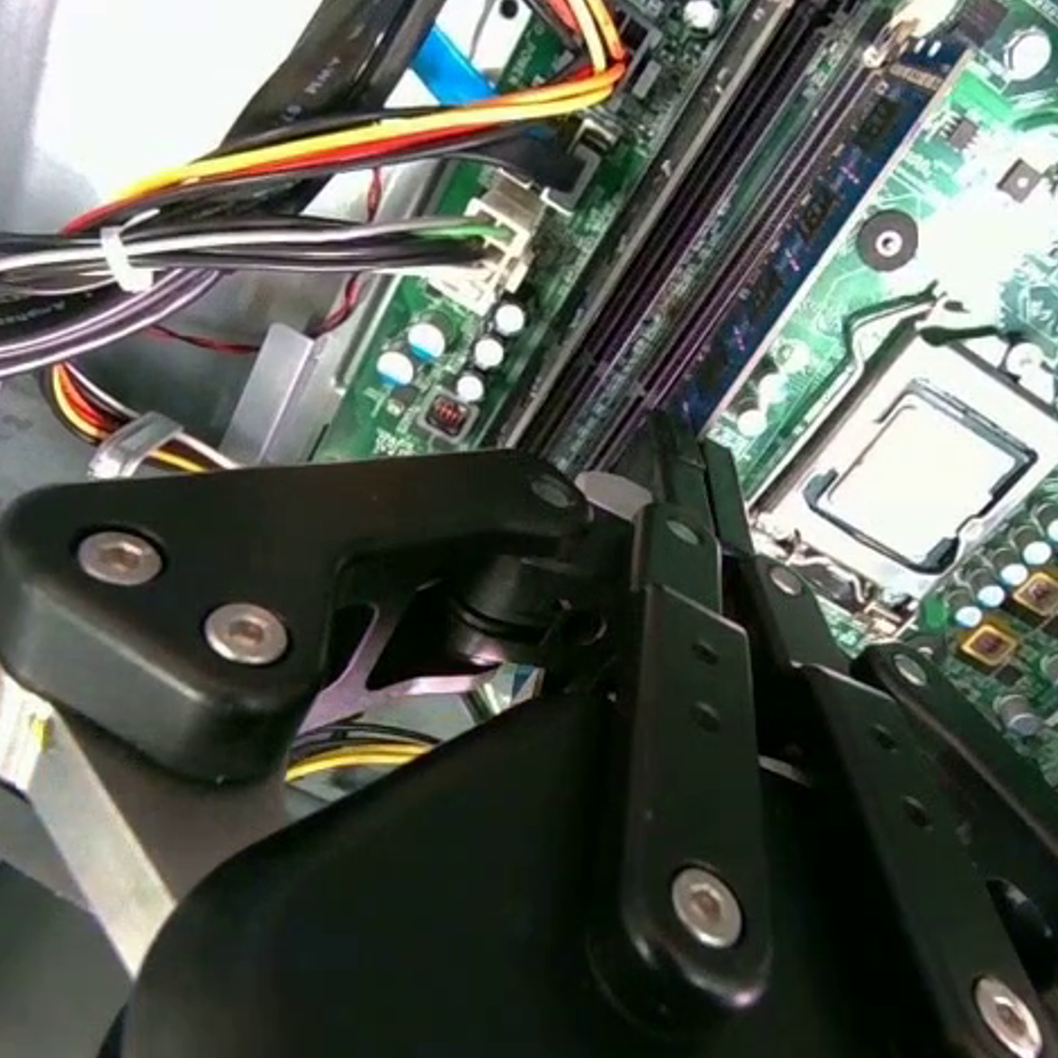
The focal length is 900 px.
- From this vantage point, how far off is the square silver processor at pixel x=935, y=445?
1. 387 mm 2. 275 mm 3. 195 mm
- 3
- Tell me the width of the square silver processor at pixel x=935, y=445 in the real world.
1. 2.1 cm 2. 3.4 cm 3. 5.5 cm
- 3
